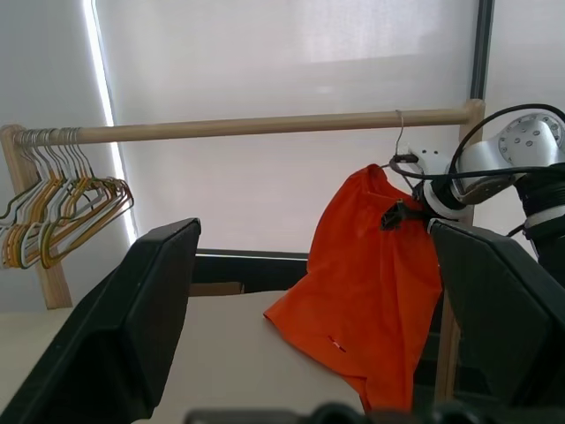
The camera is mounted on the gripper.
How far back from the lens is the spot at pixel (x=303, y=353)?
Somewhere near 511mm.
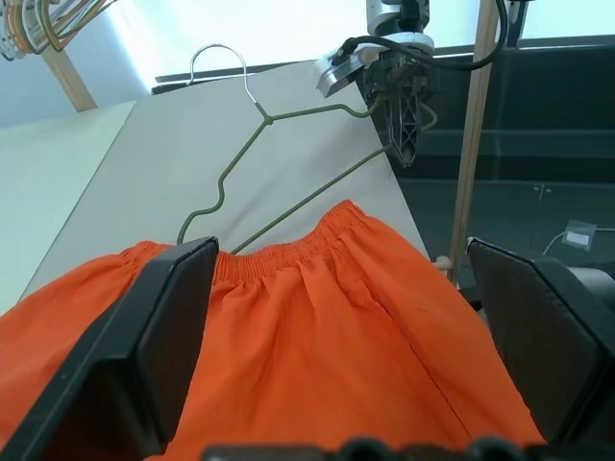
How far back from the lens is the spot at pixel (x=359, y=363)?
Somewhere near 245mm.
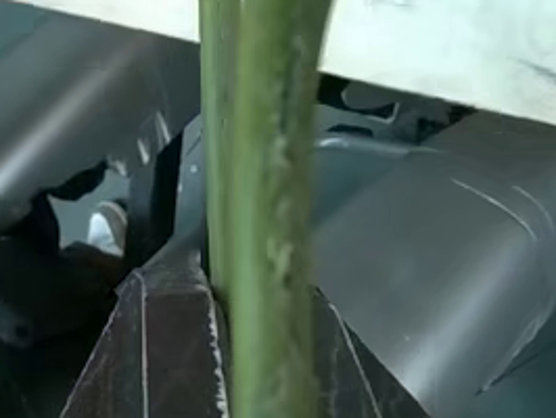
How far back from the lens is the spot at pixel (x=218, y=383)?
Somewhere near 66mm.
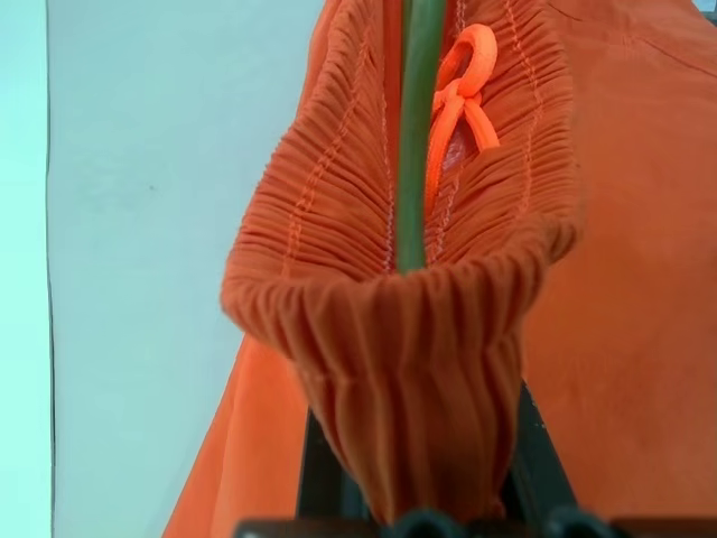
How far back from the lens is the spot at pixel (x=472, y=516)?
Somewhere near 67mm.
